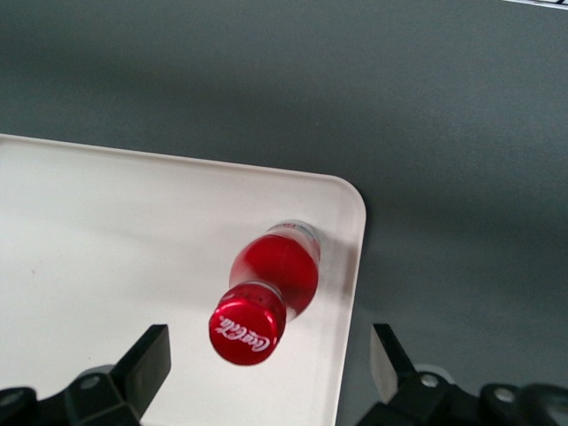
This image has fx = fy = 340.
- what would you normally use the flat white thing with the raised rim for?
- carrying or holding items
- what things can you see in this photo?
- a red coca-cola bottle, a white tray, a dark grey surface and black gripper fingers.
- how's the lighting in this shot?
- a bit dim, with soft shadows
- How far off is the coke bottle at 271,291 from whoever took this picture in millimeters? A rough figure will do.
- 152 mm
